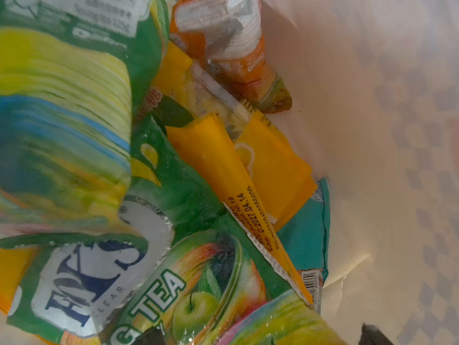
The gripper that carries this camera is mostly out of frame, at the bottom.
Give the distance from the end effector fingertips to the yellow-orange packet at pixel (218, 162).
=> 2.6 inches
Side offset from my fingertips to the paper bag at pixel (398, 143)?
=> right: 3.1 inches
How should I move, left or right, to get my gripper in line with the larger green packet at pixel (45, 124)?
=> left
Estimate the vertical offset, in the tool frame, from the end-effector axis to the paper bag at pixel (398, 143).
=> up: 2.1 inches
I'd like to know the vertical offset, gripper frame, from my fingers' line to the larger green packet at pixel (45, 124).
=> up: 2.9 inches
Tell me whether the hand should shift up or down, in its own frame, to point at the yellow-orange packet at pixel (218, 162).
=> up
